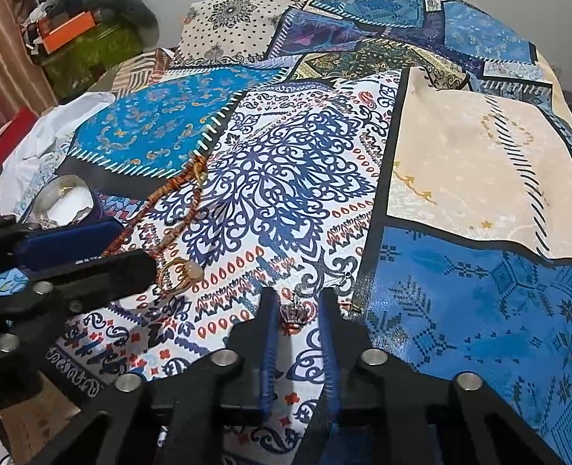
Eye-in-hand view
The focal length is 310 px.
**Please give distance of the surface at (131,166) from the surface at (337,248).**
About 9.4 inches.

**Depth of the surface at (196,88) from the viewer?**
About 14.4 inches.

**Which one is less deep in the scene, the surface at (501,118) or the surface at (131,166)?**
The surface at (501,118).

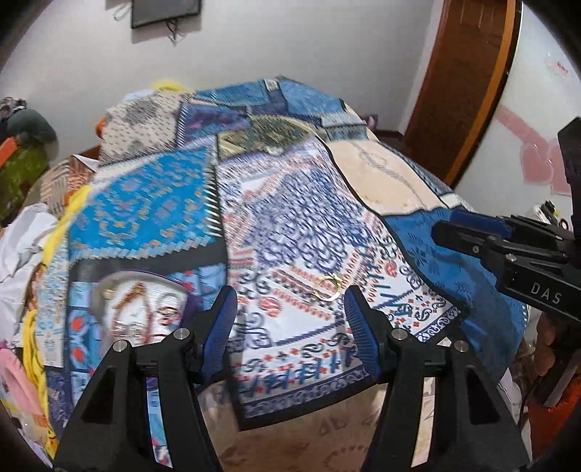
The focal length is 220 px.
**Please give distance of the surface at (404,113) from the surface at (222,169).**
About 89.1 inches.

**Depth of the surface at (348,309) from the viewer?**
About 4.5 inches.

**Which one is less deep in the scene, the surface at (404,113) or the surface at (168,277)?**
The surface at (168,277).

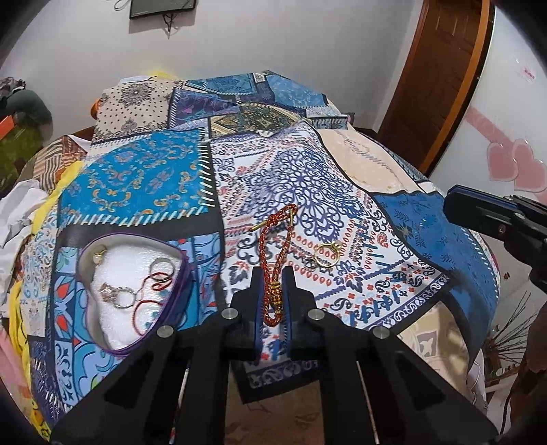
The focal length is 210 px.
**Please give distance of the surface at (287,282) from the surface at (316,330).**
About 1.5 inches.

**Depth of the surface at (246,266) from the viewer?**
About 5.6 inches.

**Which one is less deep in the scene, the surface at (365,246) or the surface at (287,282)?**
The surface at (287,282).

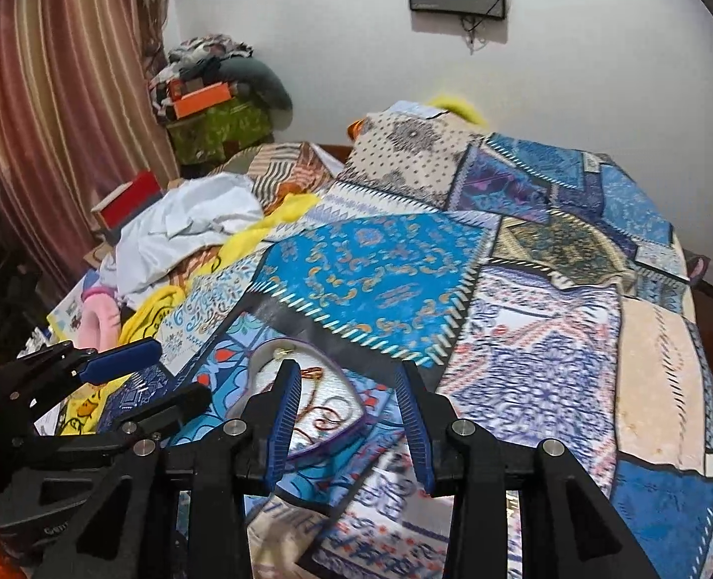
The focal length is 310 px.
**Please give distance of the surface at (105,338) from the surface at (203,297).**
About 14.2 inches.

**Depth of the surface at (105,338) from the viewer?**
About 18.3 inches.

**Which one is less deep in the scene, the surface at (279,449) or the surface at (428,262)?**
The surface at (279,449).

